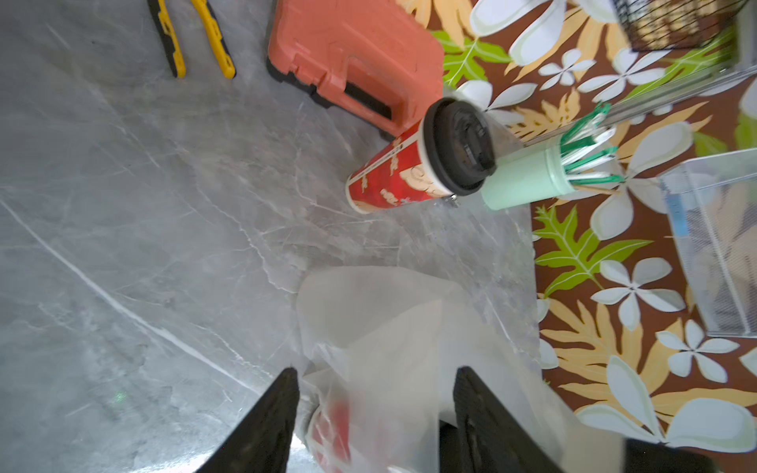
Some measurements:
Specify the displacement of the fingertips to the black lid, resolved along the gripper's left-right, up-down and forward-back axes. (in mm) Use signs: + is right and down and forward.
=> [69, -59, 182]
